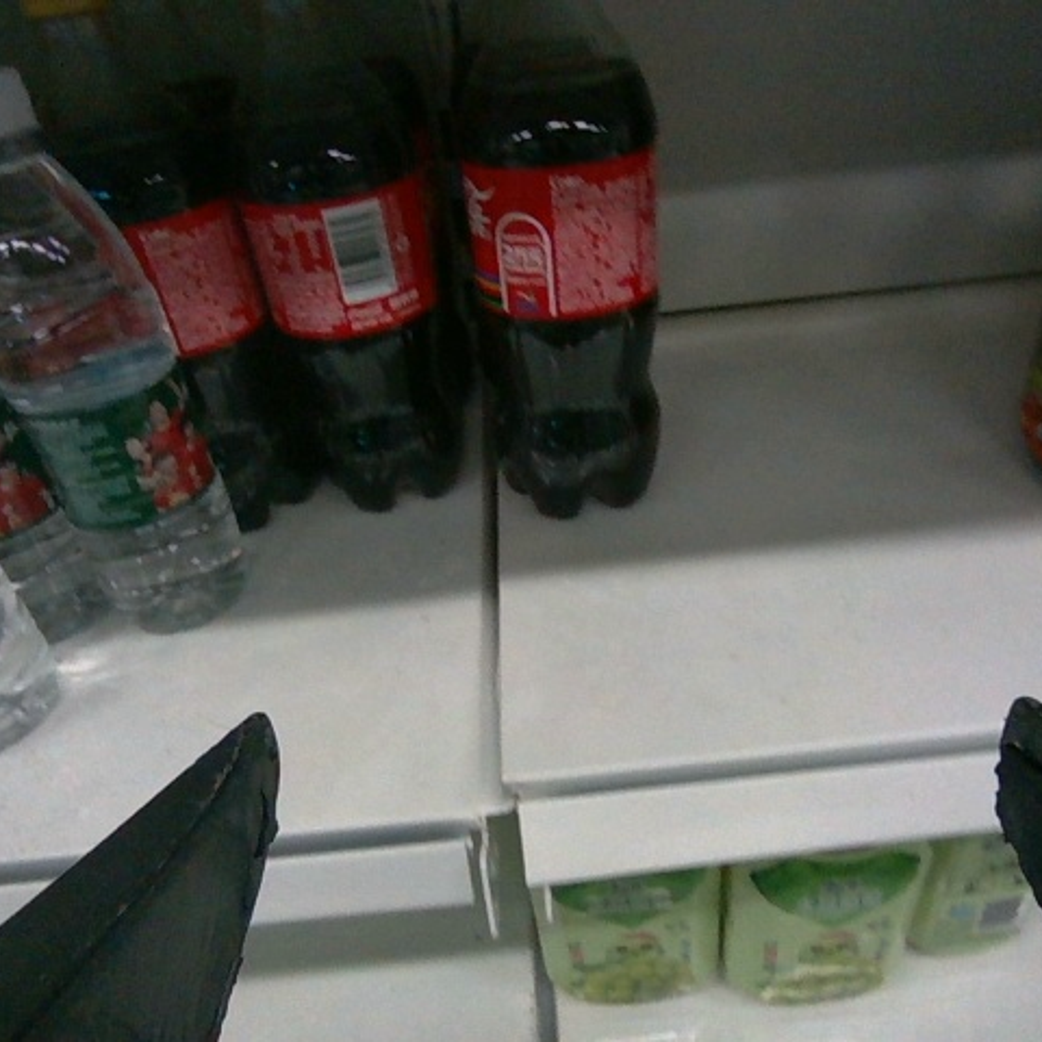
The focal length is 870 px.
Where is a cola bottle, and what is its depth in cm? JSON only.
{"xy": [556, 120], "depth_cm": 31.7}
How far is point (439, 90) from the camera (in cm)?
40.6
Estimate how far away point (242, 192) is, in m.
0.350
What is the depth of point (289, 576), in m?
0.413
